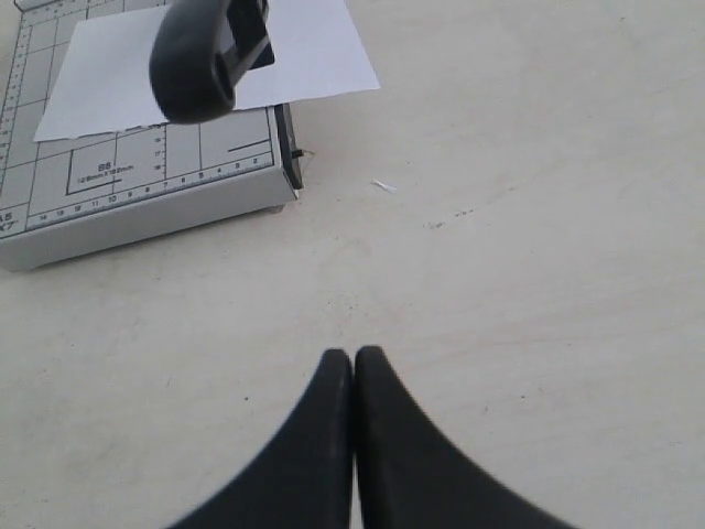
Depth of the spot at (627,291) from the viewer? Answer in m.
Approx. 0.256 m.
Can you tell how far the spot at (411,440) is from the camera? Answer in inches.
Approx. 3.1 in.
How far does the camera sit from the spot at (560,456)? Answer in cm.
Approx. 22.8 cm.
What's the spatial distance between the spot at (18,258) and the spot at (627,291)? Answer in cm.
Approx. 32.5 cm.
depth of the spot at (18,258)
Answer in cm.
Approx. 31.4 cm.
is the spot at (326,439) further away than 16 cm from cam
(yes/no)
No.
